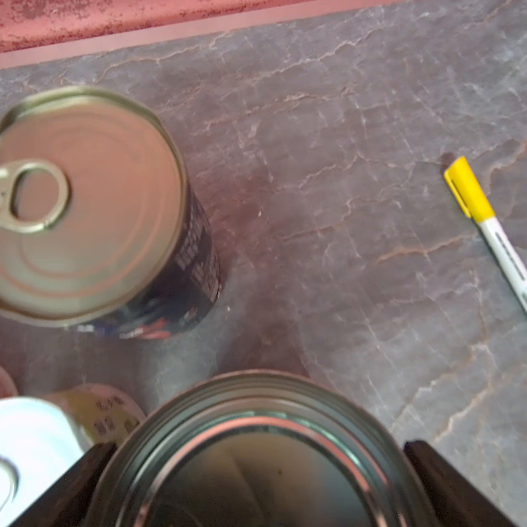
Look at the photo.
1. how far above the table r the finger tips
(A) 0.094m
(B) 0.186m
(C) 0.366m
A
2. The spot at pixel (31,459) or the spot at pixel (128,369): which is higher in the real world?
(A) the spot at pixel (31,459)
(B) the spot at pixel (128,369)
A
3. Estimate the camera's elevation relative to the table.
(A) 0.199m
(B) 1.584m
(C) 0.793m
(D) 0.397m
A
